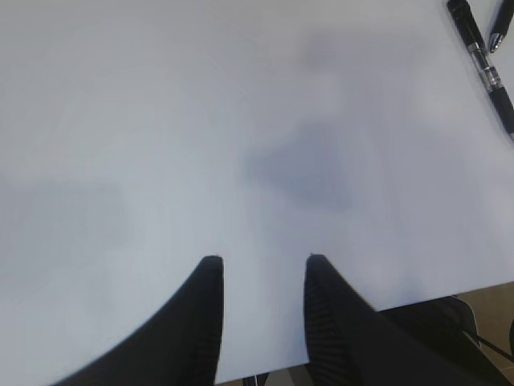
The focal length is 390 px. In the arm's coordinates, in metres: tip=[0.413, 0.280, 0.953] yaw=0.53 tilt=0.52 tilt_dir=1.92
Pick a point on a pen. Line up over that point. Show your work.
Pen: pixel (471, 46)
Going straight down, the gripper lands at: (236, 254)
Offset right in the image ≈ 0.194 m
Offset up in the image ≈ 0.175 m
Image right, in the arm's axes = (cos(yaw), sin(yaw)) = (cos(0.53), sin(0.53)) = (0.863, 0.506)
Image up, in the arm's axes = (-sin(yaw), cos(yaw)) = (-0.506, 0.863)
Move = offset right × image right + offset up × image up = 0.194 × (0.863, 0.506) + 0.175 × (-0.506, 0.863) = (0.079, 0.249) m
New position = tip + move = (0.413, 0.280) + (0.079, 0.249) = (0.492, 0.529) m
Distance to move = √(0.079² + 0.249²) = 0.261 m
Already lined up (within 0.02 m)? 0.261 ≥ 0.02, so no
